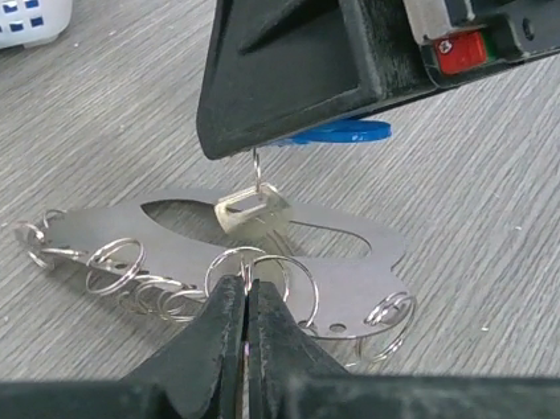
camera-nearest of point 391,352 and point 449,103 ... point 391,352
point 381,253 or point 244,128 nearer camera ... point 244,128
depth at point 46,323 ... 21.5 cm
point 498,60 distance from lens ... 9.7 cm
viewer distance to point 227,332 ... 10.1 cm
